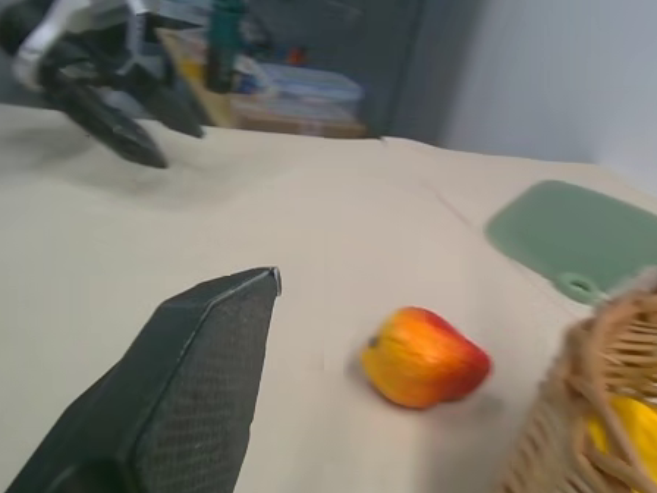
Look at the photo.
The span of the small fruit from edge to edge is 6.0 centimeters.
The distance between the camera and the small fruit comes out to 29.6 centimeters.
